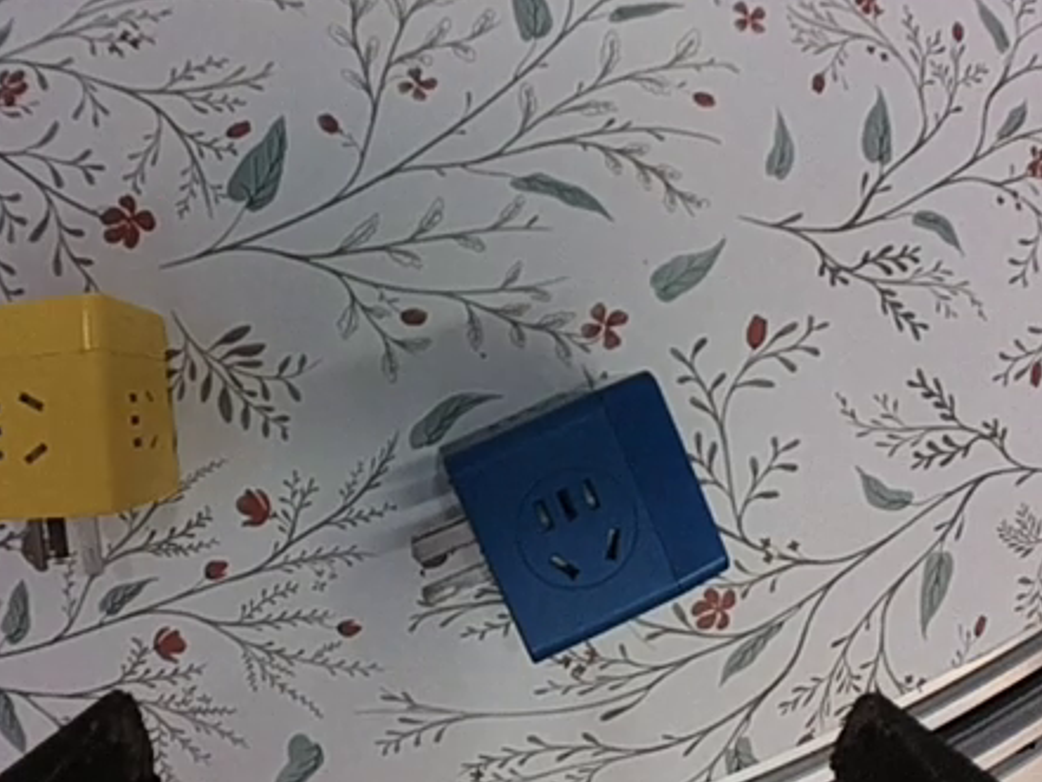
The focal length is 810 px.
If a cover slid in from the right edge of the image, would the blue plug seen at (580,494) be hidden after or before the yellow plug seen at (50,409)?
before
In a swap of the blue plug seen at (580,494) and the yellow plug seen at (50,409), is the blue plug seen at (580,494)'s trip across the image toward the right or left?
left
